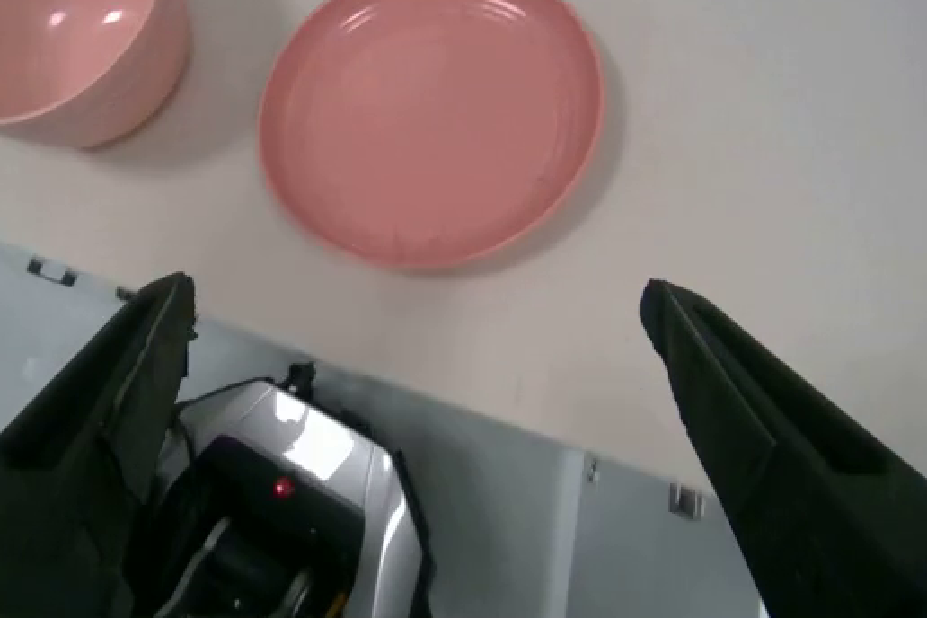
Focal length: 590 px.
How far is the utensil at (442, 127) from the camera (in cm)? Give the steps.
Real span ≈ 17.7 cm
Opposite edges: (259, 127), (599, 127)
Span in the image = 599 - 259 = 340 px
Distance from the camera = focal length × real span / span in the image = 590 × 17.7 / 340 = 30.7 cm
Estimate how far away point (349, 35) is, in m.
0.334
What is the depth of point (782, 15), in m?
0.295
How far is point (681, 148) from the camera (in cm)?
28.6
